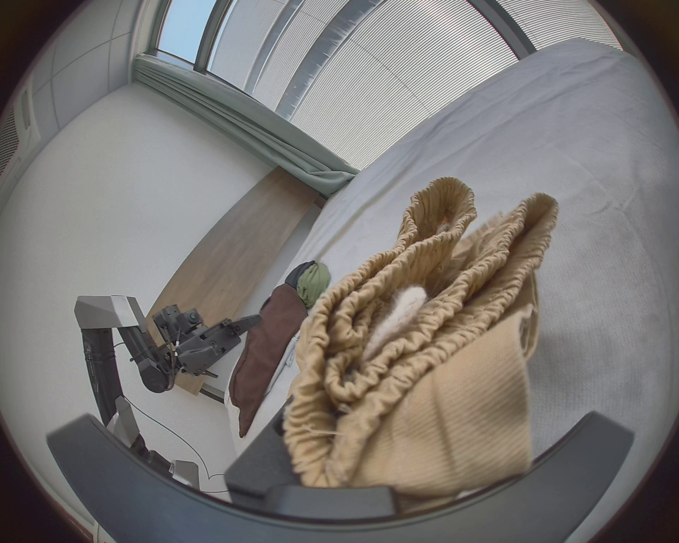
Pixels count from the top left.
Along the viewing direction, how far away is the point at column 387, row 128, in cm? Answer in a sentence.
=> The point at column 387, row 128 appears at a camera distance of 90.1 cm.
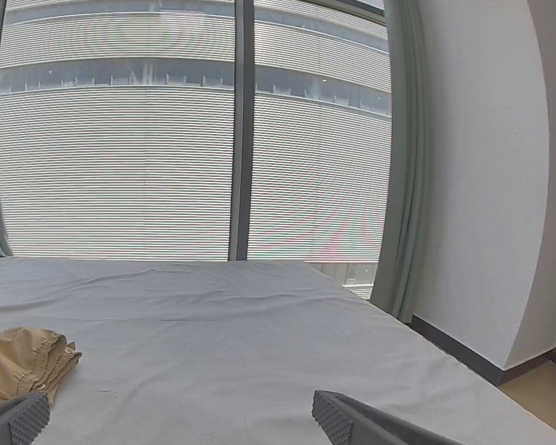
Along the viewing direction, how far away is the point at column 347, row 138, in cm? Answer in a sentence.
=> The point at column 347, row 138 appears at a camera distance of 171.2 cm.
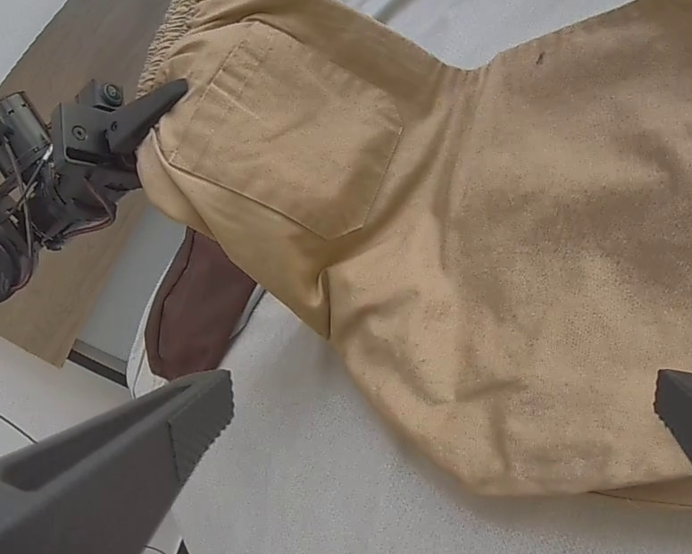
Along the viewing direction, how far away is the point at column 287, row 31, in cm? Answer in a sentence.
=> The point at column 287, row 31 appears at a camera distance of 30.3 cm.
